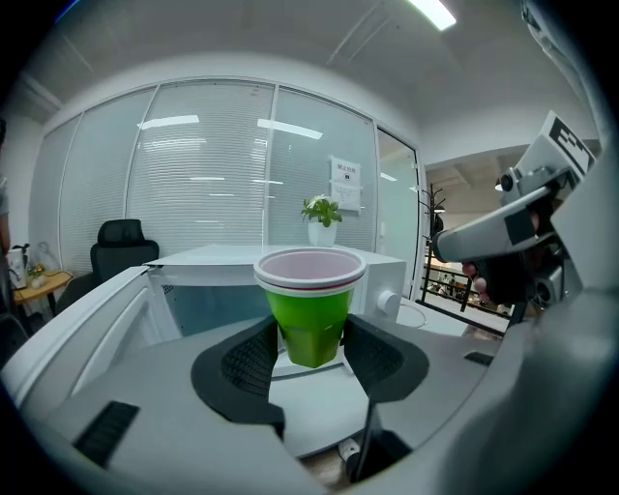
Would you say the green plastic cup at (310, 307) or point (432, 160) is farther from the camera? Point (432, 160)
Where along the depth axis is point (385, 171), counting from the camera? 149.3 cm
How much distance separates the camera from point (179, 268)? 17.1 cm
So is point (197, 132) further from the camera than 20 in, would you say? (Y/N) Y
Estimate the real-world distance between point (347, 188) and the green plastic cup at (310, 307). 138.1 cm
